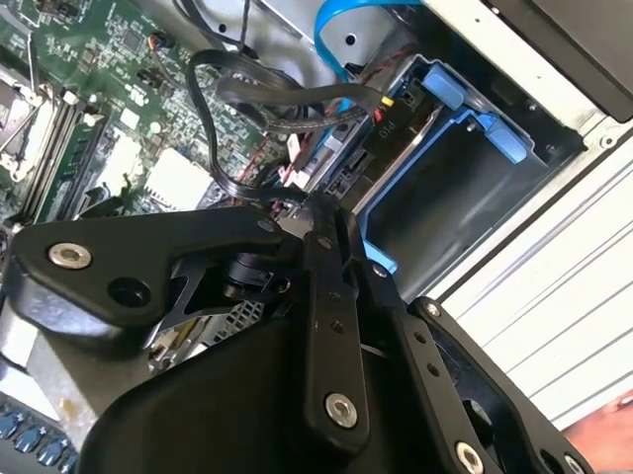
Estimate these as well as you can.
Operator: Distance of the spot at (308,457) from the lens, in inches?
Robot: around 2.4 in
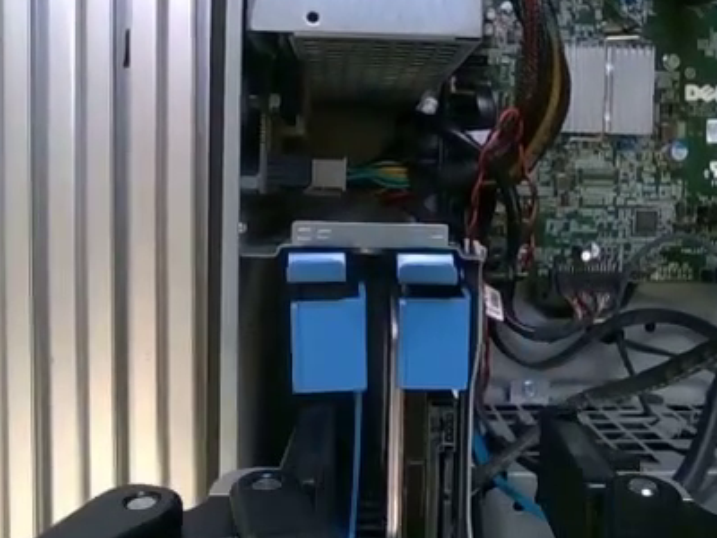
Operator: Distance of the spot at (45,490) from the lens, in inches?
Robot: around 14.1 in
